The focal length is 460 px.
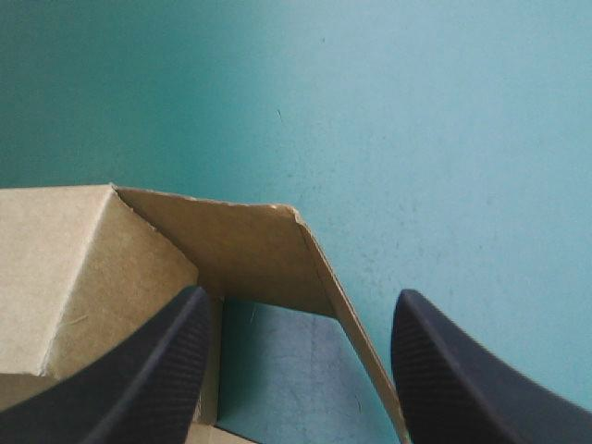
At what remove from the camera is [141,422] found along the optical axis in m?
0.075

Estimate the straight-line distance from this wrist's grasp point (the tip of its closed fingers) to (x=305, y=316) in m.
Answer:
0.269

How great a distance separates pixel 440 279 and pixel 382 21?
26.0 cm

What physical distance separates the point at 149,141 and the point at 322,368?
275 mm

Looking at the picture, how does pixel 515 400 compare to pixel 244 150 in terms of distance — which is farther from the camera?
pixel 244 150

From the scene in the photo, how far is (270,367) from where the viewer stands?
1.233 feet

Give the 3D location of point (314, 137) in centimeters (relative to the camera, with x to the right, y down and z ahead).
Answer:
(1.8, -6.0, 43.5)

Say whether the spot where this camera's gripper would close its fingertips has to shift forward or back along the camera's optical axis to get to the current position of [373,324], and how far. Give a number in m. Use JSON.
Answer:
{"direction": "forward", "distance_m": 0.249}

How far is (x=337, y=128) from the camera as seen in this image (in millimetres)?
433

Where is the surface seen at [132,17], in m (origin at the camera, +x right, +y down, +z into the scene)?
(-0.181, -0.205, 0.515)

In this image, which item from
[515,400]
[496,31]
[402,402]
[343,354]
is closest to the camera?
[515,400]

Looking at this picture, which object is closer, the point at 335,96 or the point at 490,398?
the point at 490,398

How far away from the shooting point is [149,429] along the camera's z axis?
0.261 ft

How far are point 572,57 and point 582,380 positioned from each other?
274 mm

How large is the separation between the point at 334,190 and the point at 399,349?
0.305 meters

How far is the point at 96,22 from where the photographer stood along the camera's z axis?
20.57 inches

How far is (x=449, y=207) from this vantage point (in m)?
0.391

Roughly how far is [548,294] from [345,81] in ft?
0.837

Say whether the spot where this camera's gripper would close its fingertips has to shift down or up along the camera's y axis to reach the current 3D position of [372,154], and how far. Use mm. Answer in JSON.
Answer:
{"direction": "up", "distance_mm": 75}

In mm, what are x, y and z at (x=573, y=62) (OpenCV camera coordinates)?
(248, -124, 412)

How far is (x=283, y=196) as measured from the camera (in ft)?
1.383

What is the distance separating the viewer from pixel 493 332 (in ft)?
1.164

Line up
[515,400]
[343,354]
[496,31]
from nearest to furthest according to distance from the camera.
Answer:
[515,400] < [343,354] < [496,31]

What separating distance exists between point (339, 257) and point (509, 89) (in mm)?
216

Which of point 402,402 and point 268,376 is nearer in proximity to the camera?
point 402,402

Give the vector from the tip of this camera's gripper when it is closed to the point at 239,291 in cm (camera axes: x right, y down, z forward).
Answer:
(-4.7, 4.2, 24.9)

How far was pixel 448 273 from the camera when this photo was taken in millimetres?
374
